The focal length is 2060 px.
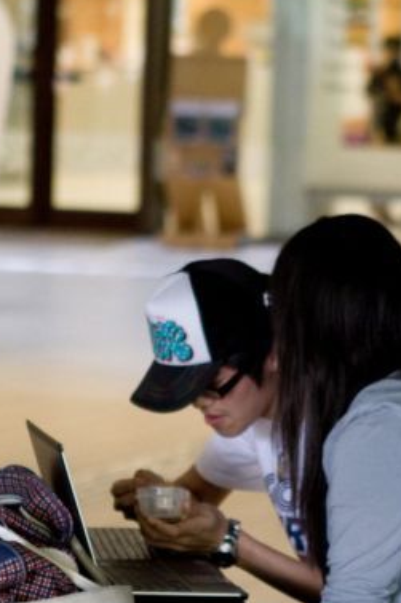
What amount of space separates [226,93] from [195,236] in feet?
5.23

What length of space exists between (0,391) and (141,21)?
1015cm

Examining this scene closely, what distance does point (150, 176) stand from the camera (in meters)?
19.9

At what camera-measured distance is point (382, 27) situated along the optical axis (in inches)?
762

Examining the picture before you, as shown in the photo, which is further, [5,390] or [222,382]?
[5,390]

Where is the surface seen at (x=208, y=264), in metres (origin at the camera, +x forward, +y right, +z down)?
(3.21, 0.01, -0.06)

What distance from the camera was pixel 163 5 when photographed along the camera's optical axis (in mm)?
19896

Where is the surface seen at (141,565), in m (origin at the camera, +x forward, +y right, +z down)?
(3.32, -0.10, 0.43)

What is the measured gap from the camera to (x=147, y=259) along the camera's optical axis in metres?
17.5

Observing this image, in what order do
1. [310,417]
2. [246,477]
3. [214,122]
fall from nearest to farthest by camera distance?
[310,417] < [246,477] < [214,122]

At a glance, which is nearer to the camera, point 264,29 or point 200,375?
point 200,375

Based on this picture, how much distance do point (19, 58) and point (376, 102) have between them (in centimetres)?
354

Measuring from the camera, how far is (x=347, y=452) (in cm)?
281

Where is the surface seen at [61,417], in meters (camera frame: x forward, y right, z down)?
(9.60, -0.65, 0.54)

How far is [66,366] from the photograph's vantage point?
1123 centimetres

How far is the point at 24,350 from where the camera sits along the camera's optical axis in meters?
11.8

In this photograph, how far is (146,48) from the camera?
65.4 feet

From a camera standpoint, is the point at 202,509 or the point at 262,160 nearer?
the point at 202,509

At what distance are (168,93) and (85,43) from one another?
3.14 ft

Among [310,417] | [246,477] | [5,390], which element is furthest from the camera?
[5,390]

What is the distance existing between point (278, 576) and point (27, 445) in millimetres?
5455

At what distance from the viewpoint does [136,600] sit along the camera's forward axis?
3016 millimetres

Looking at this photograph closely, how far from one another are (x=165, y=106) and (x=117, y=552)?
16632mm
